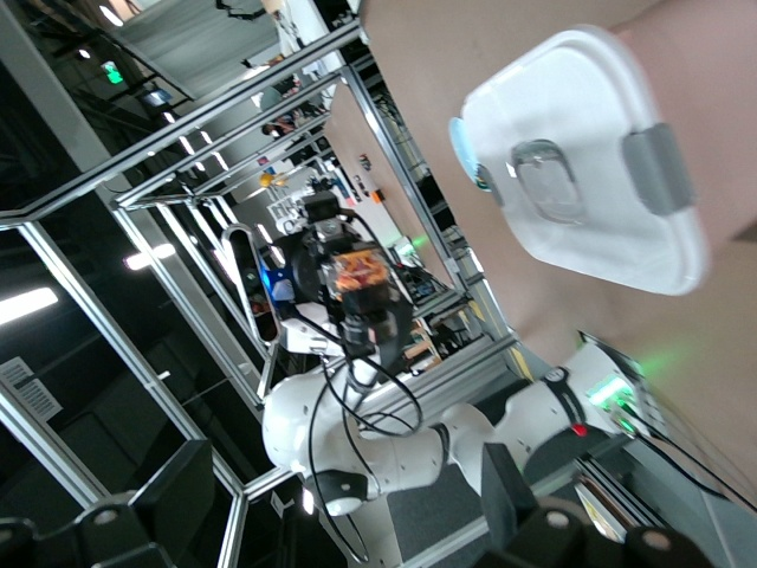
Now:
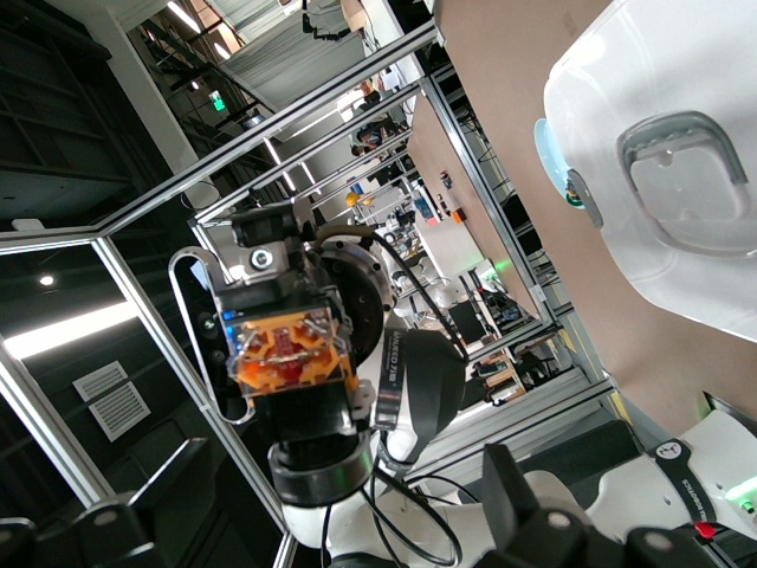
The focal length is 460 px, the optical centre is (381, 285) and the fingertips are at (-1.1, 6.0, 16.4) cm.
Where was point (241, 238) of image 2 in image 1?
[310, 217]
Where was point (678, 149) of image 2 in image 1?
[543, 160]
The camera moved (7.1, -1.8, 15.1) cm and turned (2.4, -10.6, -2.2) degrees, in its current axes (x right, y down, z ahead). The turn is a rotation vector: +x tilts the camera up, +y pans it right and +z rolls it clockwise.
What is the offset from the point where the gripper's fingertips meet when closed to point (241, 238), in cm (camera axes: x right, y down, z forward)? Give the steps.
Same point in image 1: (310, 217)
Lens distortion: small
Without the rotation = (310, 217) rotated by (-2.4, 10.6, 2.2) degrees = (398, 236)
Disparity in x = 398 − 241 = 157 px
Pixels from centre = 398 − 381 = 17 px
Depth = (focal length × move right − pixels from centre × move ahead) ÷ disparity = (460 × 7.1 − 17 × 15.1) ÷ 157 = (3266 − 256.7) ÷ 157 = 3009.3 ÷ 157 = 19.2 cm
Right of the camera = (x − centre x) × depth ÷ focal length = (241 − 381) × 19.2 ÷ 460 = -5.8 cm
Down from the camera = (y − centre y) × depth ÷ focal length = (238 − 285) × 19.2 ÷ 460 = -2.0 cm
Offset = (right, down, depth) − fingertips = (-5.8, -2.0, 19.2) − (-1.1, 6.0, 16.4) = (-4.7, -8.0, 2.8) cm
Between the fingers? no
